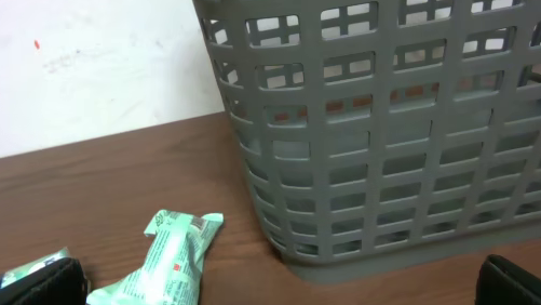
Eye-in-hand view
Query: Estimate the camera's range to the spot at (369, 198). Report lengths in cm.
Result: roughly 22.9 cm
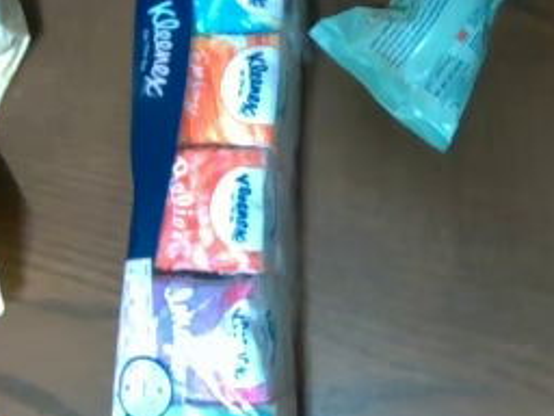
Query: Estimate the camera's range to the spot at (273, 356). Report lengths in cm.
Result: roughly 31.0 cm
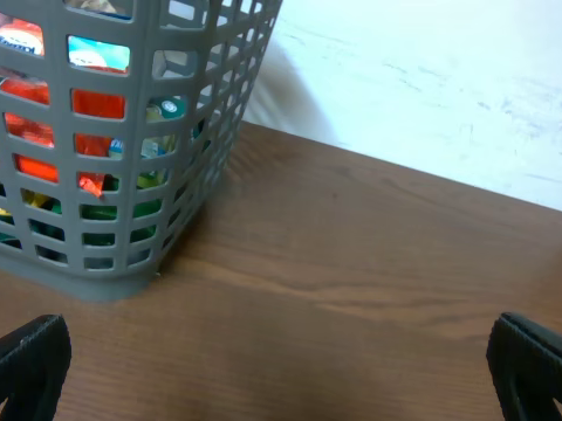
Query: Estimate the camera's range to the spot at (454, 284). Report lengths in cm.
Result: roughly 41.2 cm
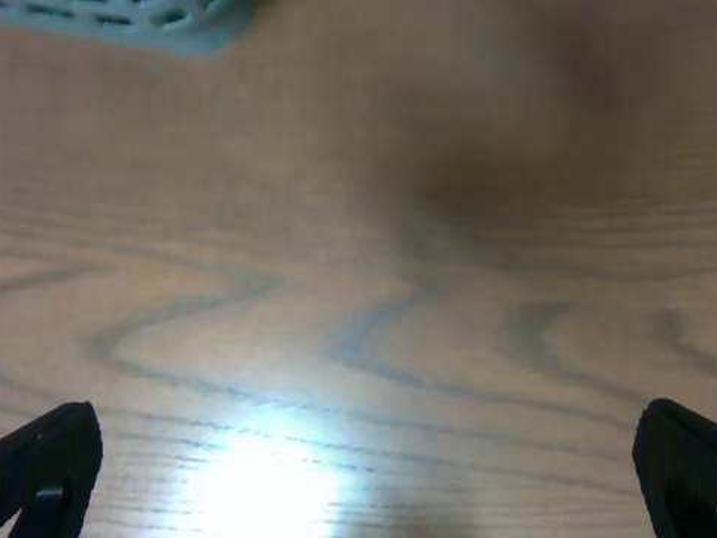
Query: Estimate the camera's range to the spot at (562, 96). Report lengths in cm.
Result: roughly 26.9 cm
